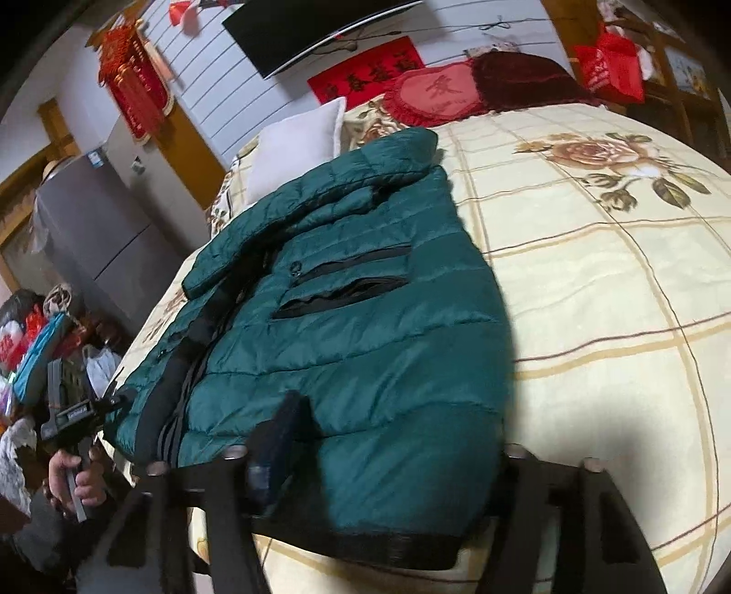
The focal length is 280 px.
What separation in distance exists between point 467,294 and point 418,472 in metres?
0.084

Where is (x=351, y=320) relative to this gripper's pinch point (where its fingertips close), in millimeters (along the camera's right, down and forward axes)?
(-10, -39, 17)

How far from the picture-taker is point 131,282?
108.0 cm

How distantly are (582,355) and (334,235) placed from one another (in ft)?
0.761

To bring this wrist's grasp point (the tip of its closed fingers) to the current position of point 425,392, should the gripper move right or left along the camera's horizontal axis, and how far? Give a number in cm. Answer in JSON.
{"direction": "right", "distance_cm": 1.9}

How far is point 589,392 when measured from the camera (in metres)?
0.088

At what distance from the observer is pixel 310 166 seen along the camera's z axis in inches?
31.52

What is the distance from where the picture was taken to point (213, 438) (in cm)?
14.0

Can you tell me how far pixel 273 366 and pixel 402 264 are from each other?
10.0cm

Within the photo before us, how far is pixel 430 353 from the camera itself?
0.108 m

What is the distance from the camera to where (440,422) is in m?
0.083

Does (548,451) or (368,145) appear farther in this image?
(368,145)

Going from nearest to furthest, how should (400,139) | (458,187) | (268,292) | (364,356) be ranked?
(364,356), (268,292), (458,187), (400,139)

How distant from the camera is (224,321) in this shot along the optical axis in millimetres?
238

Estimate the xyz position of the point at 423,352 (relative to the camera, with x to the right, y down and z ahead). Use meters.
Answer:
(0.022, 0.011, 0.110)

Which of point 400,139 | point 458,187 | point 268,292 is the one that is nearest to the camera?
point 268,292

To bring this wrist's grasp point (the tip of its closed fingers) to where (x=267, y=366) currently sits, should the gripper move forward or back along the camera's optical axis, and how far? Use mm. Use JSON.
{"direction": "forward", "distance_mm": 26}

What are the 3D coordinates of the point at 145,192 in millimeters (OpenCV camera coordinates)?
(-1536, -915, 1328)

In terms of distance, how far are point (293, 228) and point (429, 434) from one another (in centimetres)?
29.5

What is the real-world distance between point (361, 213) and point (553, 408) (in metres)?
0.256

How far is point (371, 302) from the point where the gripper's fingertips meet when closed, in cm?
5.4

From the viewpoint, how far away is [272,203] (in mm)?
332

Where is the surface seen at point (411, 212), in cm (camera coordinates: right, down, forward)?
(3.7, -9.5, 22.4)

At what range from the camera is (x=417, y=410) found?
0.093 m

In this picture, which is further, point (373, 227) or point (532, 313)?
point (373, 227)

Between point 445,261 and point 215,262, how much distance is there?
0.322m

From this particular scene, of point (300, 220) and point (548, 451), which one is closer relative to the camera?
point (548, 451)
